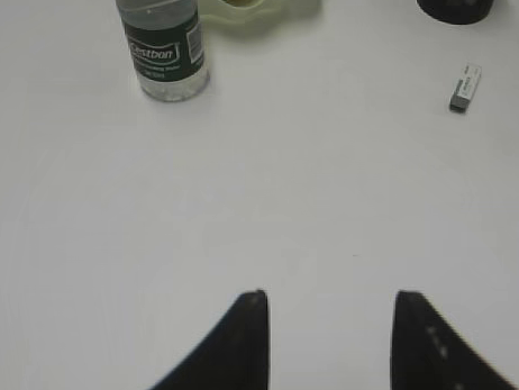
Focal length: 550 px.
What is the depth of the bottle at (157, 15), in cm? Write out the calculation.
Real size ≈ 5.6 cm
Edge pixels: (122, 21), (196, 9)
Size in the image = sqrt((196 - 122)^2 + (21 - 9)^2) = 75 px
Distance from the camera = focal length * real size / size in the image = 550 * 5.6 / 75 = 41.1 cm
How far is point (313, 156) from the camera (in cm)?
46.3
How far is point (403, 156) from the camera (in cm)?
47.2
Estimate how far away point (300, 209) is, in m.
0.43
